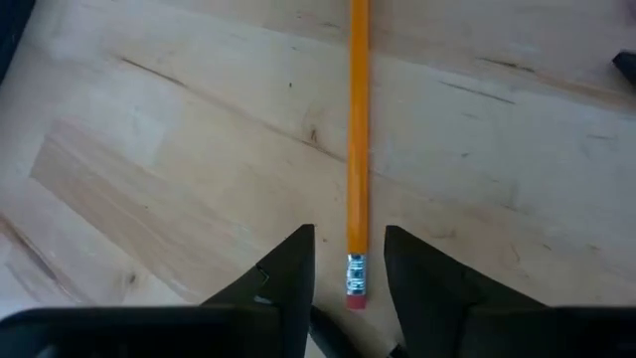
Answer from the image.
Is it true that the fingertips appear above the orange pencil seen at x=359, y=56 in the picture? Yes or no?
No.
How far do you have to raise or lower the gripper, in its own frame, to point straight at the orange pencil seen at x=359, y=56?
5.9 cm up.
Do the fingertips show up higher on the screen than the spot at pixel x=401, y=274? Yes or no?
Yes.
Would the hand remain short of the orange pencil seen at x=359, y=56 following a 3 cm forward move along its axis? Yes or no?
Yes.
